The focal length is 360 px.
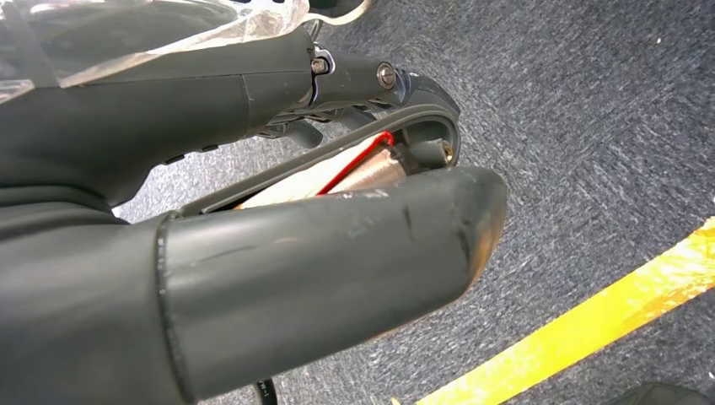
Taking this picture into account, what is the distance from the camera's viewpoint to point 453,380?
1.738 ft

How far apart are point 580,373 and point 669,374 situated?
0.286 ft

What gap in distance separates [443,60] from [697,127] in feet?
1.355

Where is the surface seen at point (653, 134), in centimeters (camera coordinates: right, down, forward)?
(39.6, -8.7, 48.4)

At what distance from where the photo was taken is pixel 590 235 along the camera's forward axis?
1.598 feet

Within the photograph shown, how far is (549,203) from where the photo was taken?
0.528 m

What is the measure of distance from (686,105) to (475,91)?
29.6cm

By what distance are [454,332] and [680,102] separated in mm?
440

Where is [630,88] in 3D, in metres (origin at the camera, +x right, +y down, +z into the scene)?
(0.391, -0.160, 0.517)

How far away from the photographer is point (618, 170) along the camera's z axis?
19.42 inches

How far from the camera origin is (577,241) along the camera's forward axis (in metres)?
0.494

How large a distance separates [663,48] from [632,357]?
423mm

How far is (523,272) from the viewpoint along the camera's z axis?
52.1 centimetres

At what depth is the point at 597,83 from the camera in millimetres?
543

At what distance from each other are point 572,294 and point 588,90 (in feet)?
1.007

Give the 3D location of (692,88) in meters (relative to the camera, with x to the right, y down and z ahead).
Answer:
(0.442, -0.147, 0.477)

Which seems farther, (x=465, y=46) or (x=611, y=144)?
(x=465, y=46)

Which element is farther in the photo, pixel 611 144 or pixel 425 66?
pixel 425 66

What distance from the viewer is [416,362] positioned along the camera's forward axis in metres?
0.570

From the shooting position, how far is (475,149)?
0.623 metres

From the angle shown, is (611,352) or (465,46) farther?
(465,46)
